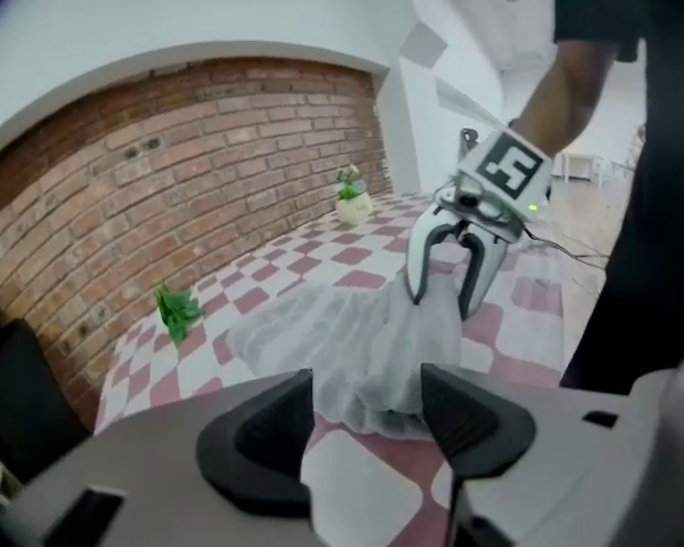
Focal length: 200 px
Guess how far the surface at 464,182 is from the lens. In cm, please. approximately 16.0 cm
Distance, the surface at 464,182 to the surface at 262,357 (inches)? approximately 11.0 in
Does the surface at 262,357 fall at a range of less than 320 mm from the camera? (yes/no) yes
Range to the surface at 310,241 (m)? approximately 0.593 m
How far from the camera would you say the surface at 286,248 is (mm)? approximately 609 mm
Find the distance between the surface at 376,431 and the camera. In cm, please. approximately 13.8 cm
